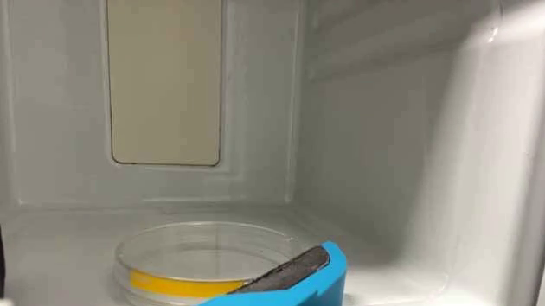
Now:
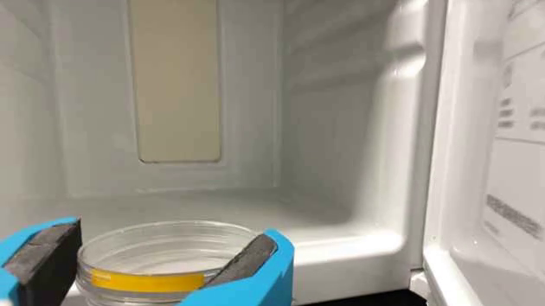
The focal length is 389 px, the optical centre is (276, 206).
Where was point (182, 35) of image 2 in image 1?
out of view
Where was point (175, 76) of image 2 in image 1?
out of view
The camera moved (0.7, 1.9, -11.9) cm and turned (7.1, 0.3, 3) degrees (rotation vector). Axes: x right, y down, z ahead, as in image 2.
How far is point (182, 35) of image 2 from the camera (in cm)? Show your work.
Match in image 1: out of view, so can't triangulate
Depth by eye ≈ 43.9 cm
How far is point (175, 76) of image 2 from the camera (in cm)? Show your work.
Match in image 1: out of view, so can't triangulate
Depth by eye ≈ 45.0 cm
